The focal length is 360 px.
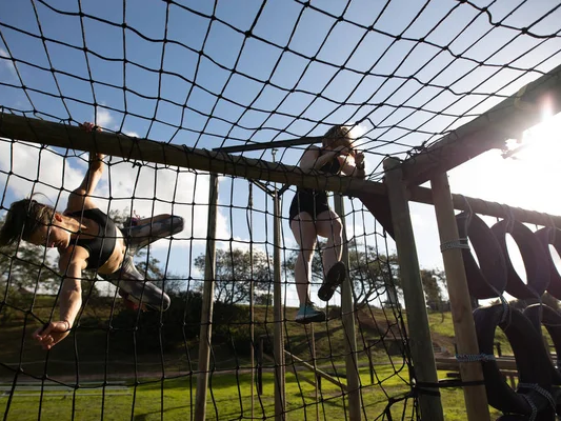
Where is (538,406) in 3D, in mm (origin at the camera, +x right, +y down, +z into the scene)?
(1190, 907, 1710)

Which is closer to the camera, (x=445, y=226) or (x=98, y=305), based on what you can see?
(x=445, y=226)

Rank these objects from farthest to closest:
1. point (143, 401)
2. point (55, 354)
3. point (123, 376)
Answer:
point (55, 354) > point (123, 376) > point (143, 401)

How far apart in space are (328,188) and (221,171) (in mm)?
510

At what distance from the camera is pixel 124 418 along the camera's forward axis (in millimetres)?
4652

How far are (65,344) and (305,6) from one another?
56.1ft

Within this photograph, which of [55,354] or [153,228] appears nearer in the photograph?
[153,228]

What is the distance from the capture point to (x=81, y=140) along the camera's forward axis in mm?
1306

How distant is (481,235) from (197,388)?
87.5 inches

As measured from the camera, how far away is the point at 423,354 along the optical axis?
148cm

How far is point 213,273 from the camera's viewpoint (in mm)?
2381

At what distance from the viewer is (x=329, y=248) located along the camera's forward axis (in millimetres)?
2126

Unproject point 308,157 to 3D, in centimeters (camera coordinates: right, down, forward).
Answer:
(16, -30, 208)

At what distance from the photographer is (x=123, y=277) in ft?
7.71

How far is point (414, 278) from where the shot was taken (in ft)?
5.21

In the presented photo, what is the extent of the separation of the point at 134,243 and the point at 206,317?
800 mm

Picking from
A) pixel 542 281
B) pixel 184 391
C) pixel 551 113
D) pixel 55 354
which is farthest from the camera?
pixel 55 354

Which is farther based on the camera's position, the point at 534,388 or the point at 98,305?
the point at 98,305

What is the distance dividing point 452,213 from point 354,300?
1.81 meters

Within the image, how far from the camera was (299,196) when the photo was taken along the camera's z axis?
229cm

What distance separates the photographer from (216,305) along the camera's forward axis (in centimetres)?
1123

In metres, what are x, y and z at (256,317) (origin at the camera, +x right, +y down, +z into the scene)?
(-0.88, 3.85, 13.06)

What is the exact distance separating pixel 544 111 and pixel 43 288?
17.1m
